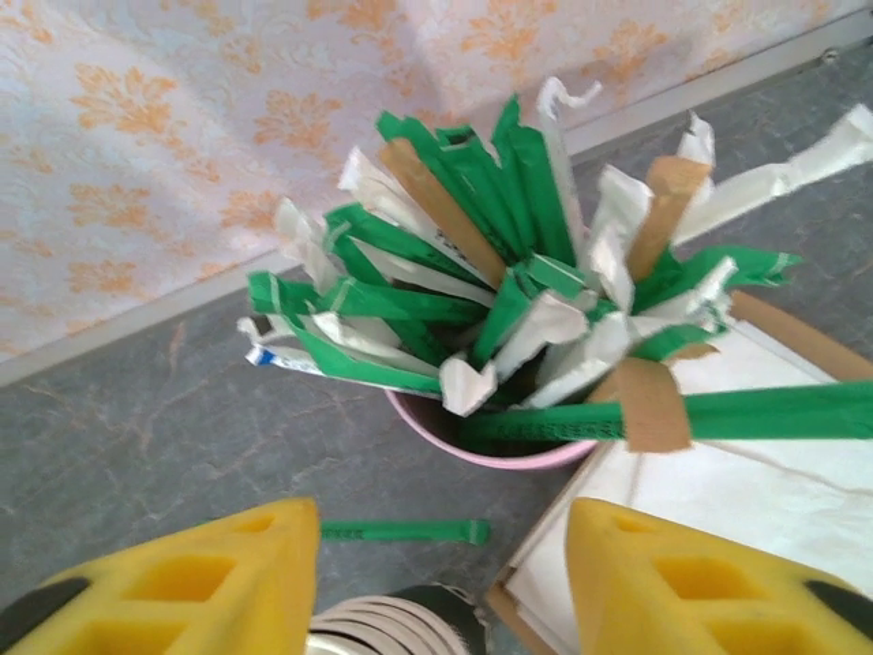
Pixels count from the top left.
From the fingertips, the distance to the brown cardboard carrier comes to 10.7 inches.
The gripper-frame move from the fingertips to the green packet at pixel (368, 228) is 1.0 inches left, 0.8 inches up and 4.6 inches forward.
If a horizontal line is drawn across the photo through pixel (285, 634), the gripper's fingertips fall above it.
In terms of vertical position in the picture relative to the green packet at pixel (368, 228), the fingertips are further down.
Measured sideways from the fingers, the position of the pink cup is 0.3 inches left.
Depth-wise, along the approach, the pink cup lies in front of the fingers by 4.5 inches.
